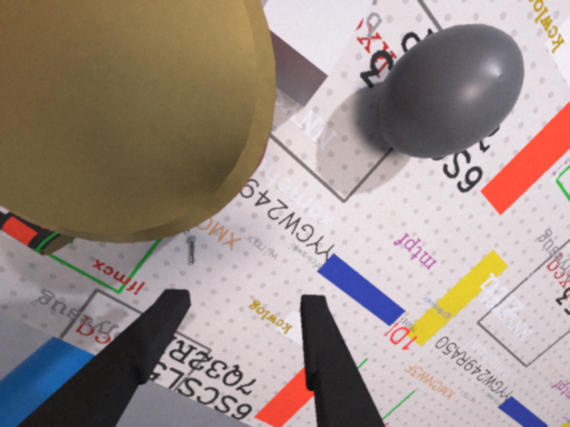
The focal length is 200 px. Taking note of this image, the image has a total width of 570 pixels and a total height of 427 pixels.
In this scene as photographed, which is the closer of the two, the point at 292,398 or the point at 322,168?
the point at 322,168

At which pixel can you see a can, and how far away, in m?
(131,112), 0.040 m

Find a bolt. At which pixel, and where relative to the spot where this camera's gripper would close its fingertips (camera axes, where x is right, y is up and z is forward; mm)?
(192, 242), offset (-57, 9, 82)

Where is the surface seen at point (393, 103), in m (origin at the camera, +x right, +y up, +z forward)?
(0.059, 0.060, 0.112)

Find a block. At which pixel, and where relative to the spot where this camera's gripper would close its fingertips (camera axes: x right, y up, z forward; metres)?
[310, 40], offset (0.025, 0.106, 0.012)

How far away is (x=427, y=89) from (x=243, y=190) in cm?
12.2

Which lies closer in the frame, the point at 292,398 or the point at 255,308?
the point at 255,308

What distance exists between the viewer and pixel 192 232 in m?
0.159

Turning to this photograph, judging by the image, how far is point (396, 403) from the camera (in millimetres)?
232

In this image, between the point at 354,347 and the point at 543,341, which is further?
the point at 543,341

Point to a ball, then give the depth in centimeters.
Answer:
(450,91), 9.3 centimeters

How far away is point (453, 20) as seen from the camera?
14.1cm

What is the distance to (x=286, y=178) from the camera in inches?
6.15

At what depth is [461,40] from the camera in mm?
91

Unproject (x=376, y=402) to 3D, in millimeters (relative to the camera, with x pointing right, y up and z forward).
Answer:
(102, -212, 229)

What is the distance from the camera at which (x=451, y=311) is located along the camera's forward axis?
0.207 meters

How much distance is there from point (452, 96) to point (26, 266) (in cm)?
29.2

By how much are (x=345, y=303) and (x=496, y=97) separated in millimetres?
173

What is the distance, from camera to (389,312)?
199 millimetres

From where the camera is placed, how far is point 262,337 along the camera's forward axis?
19.1 cm

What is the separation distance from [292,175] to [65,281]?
0.639ft
